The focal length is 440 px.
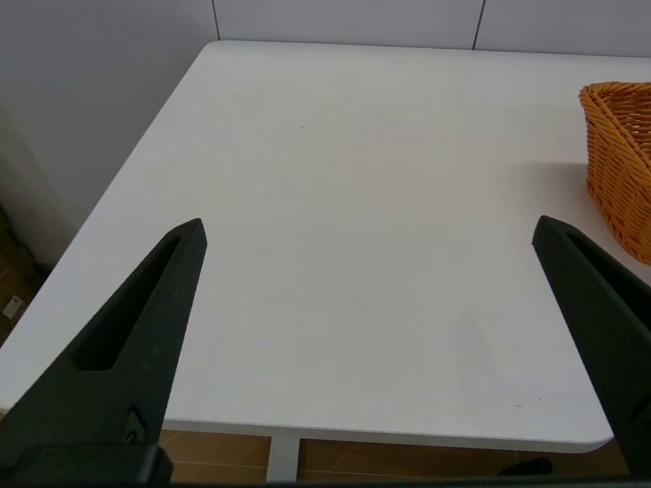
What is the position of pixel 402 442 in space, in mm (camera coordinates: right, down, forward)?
(49, 127, 274)

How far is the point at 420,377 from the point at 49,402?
25.7 cm

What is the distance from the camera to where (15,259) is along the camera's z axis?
1055 millimetres

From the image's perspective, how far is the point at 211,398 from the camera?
283 mm

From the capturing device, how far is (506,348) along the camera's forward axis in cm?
30.8

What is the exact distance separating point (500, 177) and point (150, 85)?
59.9 centimetres

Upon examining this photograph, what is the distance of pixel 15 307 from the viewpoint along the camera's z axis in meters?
1.08

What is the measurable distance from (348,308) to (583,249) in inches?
9.35

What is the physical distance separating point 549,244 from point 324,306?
0.23 metres

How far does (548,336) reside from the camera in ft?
1.04

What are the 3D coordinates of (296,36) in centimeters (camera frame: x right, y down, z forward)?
(-4.4, -32.1, 68.4)

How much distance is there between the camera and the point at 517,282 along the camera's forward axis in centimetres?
35.2

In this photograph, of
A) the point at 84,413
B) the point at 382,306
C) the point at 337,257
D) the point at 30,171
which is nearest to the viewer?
the point at 84,413

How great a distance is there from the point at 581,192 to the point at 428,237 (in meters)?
0.18

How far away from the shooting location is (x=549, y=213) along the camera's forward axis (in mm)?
412

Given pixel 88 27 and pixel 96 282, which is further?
pixel 88 27

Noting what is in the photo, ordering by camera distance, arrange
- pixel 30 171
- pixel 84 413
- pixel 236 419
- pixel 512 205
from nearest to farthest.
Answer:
pixel 84 413
pixel 236 419
pixel 512 205
pixel 30 171

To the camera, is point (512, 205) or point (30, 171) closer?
point (512, 205)

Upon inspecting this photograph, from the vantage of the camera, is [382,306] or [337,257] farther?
[337,257]

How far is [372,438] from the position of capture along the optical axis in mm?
272

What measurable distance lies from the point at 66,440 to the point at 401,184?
1.331 feet

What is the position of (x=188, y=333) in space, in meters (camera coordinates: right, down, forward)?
(-0.097, 0.064, 0.313)

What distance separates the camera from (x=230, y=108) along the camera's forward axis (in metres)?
0.54
